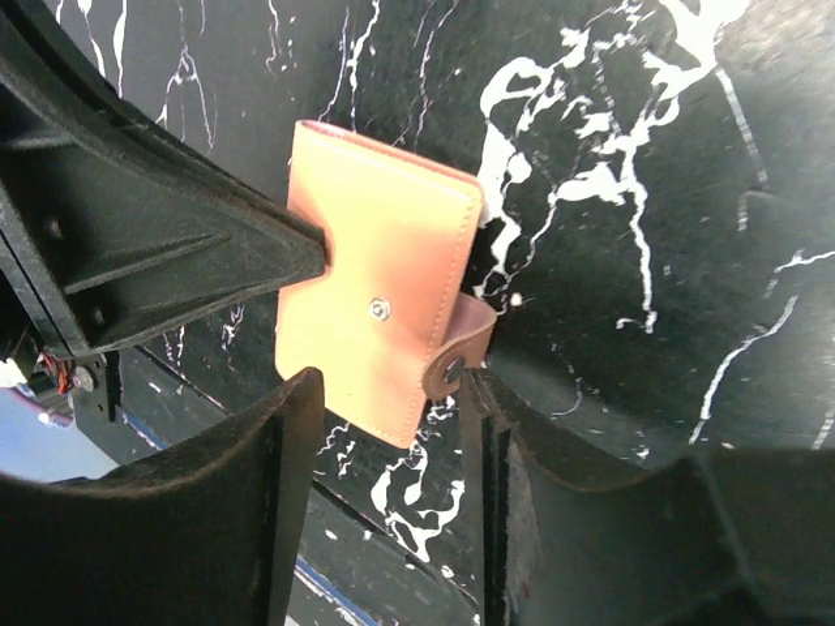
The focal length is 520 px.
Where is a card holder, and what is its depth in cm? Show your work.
Position in the image: (389, 331)
Endpoints: (375, 435), (402, 152)
Span in the image = √((402 − 375)² + (435 − 152)²) = 284 px
Physical span ≈ 10.7 cm
Depth = focal length × physical span ÷ span in the image = 520 × 10.7 ÷ 284 = 19.6 cm
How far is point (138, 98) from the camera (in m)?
0.241
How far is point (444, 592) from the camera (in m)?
0.248
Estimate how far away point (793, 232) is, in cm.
13.0
